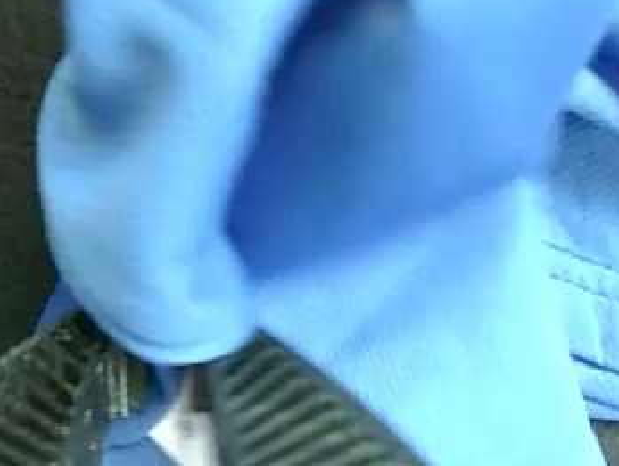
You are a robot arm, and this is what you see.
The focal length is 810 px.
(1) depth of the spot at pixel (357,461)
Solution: 3.7 in
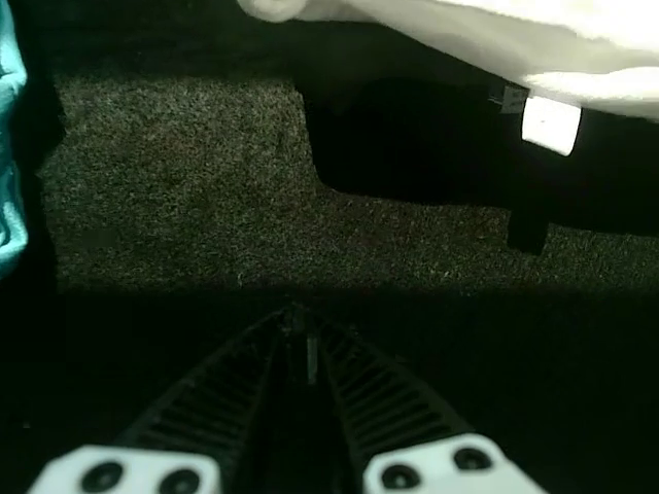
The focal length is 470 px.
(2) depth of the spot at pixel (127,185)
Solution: 6.4 in
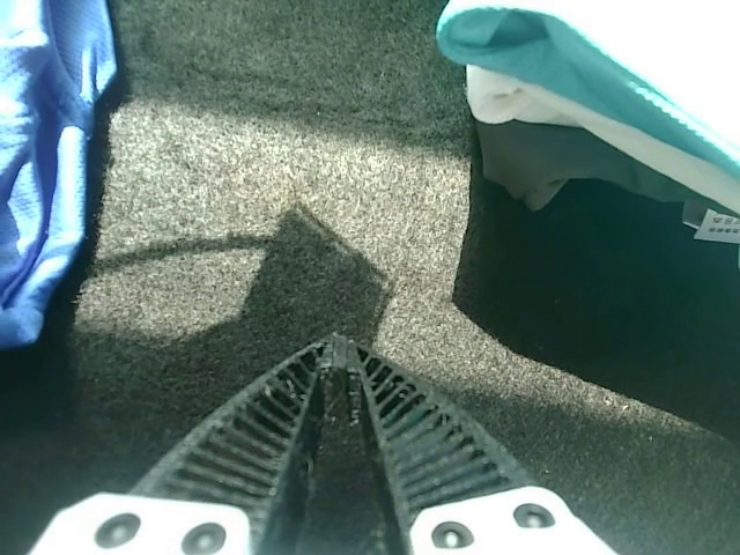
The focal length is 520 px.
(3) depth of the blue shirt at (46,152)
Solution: 6.0 in
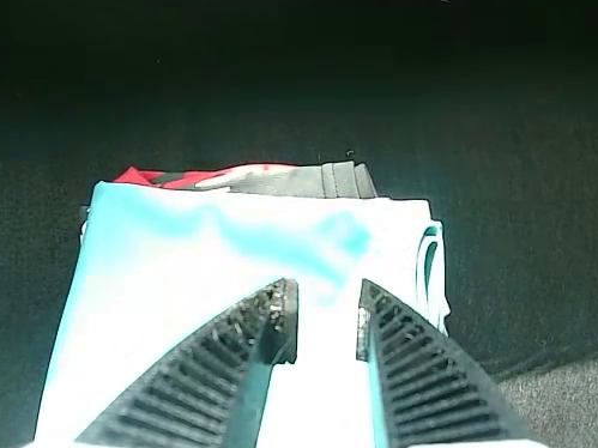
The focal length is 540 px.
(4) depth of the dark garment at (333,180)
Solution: 11.7 in
